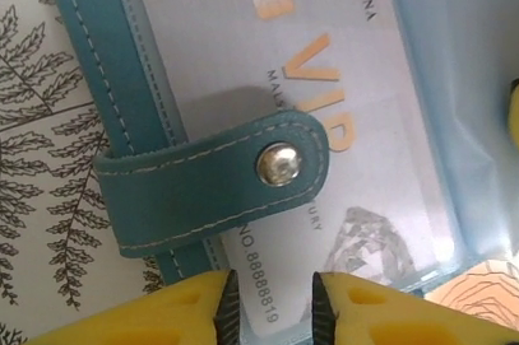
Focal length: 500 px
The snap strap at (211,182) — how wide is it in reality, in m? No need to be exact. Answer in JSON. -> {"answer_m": 0.02}
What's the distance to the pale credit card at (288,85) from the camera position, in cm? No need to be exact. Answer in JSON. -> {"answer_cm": 11}
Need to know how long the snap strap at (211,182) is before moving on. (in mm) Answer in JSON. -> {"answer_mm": 46}
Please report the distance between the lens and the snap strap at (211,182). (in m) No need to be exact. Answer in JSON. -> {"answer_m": 0.10}
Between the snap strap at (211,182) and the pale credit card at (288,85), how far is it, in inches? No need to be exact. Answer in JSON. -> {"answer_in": 1}
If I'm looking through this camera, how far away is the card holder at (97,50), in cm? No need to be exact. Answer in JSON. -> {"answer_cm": 10}
